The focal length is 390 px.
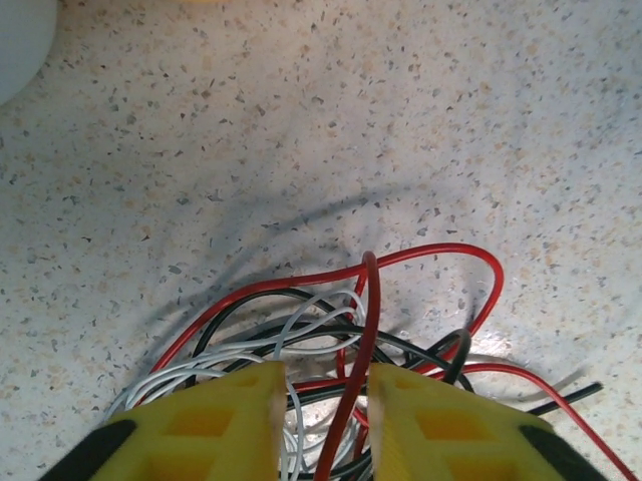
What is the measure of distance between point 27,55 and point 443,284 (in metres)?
0.167

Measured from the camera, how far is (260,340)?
14.6cm

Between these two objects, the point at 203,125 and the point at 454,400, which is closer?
the point at 454,400

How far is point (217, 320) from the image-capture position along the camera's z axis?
146 mm

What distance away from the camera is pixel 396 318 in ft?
0.515

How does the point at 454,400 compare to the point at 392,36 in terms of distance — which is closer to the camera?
the point at 454,400

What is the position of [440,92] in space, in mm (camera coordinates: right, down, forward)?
(47, -57, 151)

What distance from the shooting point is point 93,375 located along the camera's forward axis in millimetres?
150

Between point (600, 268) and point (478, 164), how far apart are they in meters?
0.069

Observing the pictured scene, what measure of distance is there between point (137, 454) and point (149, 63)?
0.439ft

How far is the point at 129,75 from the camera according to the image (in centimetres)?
14.2

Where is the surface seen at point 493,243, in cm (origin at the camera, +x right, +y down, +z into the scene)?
(7.0, 0.1, 15.7)

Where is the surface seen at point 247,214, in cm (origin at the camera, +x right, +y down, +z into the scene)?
(-2.8, -1.0, 14.9)

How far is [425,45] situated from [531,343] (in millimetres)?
128

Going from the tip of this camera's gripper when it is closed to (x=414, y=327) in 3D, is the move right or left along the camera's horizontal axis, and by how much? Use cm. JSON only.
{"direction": "right", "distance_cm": 3.7}

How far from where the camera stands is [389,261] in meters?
0.150

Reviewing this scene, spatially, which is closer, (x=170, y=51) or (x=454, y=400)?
(x=454, y=400)

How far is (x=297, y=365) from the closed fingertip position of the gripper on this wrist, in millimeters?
65

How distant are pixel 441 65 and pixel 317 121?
2.09 inches

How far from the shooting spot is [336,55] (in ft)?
0.482

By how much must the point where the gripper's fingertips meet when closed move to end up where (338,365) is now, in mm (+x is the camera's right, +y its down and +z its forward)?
(6, 15, 61)

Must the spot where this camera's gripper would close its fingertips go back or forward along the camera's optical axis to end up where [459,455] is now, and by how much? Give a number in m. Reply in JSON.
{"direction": "back", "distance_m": 0.035}

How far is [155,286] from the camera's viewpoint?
149mm

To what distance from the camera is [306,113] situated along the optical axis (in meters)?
0.148

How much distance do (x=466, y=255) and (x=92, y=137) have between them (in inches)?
5.91
